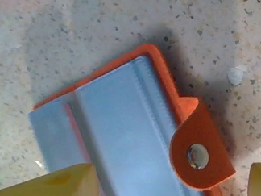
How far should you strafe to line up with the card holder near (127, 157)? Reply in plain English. Should be 2.4 centimetres left.
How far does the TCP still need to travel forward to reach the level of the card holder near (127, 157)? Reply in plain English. About 6.4 centimetres.
